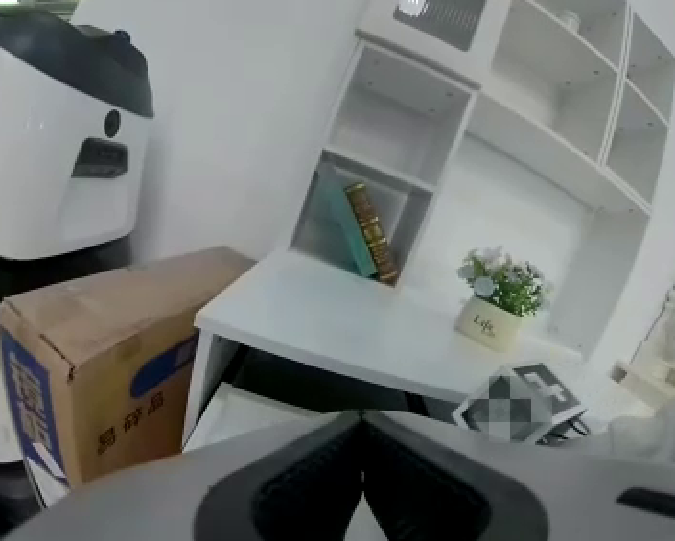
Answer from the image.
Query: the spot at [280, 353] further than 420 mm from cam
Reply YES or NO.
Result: NO
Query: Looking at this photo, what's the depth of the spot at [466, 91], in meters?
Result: Close to 0.541 m.
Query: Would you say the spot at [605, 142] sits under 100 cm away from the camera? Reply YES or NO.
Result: YES
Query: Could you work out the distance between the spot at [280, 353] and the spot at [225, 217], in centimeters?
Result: Just about 66.9 cm.
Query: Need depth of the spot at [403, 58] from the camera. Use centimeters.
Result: Estimated at 52.8 cm.
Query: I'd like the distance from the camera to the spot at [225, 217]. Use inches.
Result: Looks like 33.2 in.
